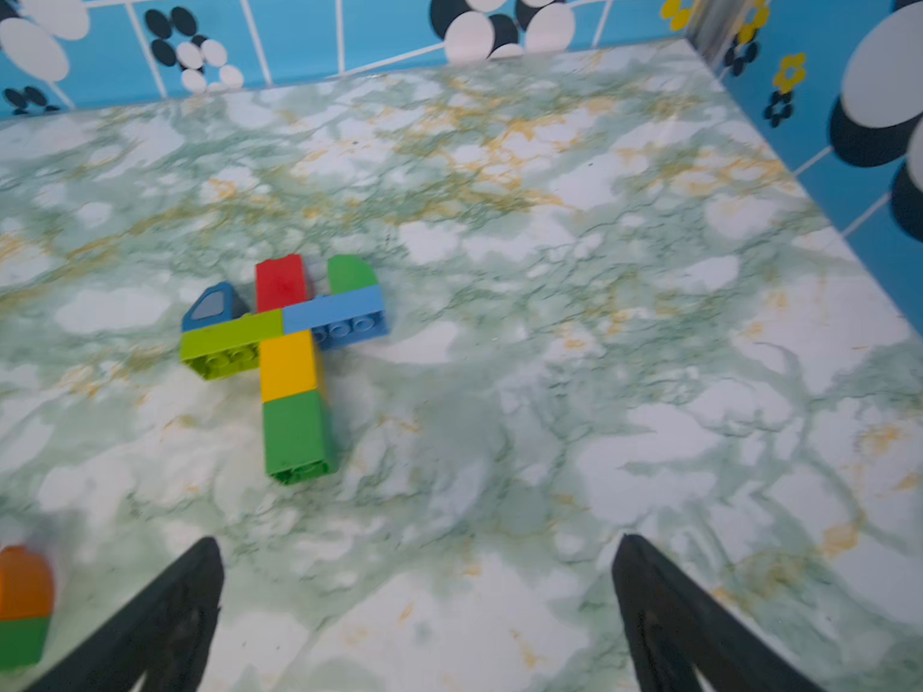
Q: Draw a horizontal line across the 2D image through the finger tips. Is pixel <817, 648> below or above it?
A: Pixel <817, 648> appears below the finger tips in the 2D image.
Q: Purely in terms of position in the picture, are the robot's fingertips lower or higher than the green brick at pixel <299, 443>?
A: In the picture, the robot's fingertips appear lower than the green brick at pixel <299, 443>.
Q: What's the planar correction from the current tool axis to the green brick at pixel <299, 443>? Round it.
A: It's 6 cm left and 6 cm down.
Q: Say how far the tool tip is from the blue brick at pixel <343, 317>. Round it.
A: Roughly 17 cm.
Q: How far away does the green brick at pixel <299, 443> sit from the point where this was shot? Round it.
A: It's about 21 cm away.
